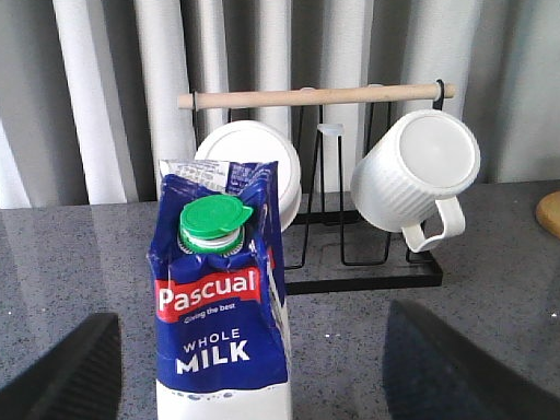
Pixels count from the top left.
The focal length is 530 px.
**Which object lies further away from the lens, the milk at (229, 337) or point (552, 2)?**
Point (552, 2)

**Which object lies further away from the lens, point (539, 164) or point (302, 2)?**
Point (539, 164)

**Which object lies further away from the lens, point (328, 62) or point (529, 280)?**
Point (328, 62)

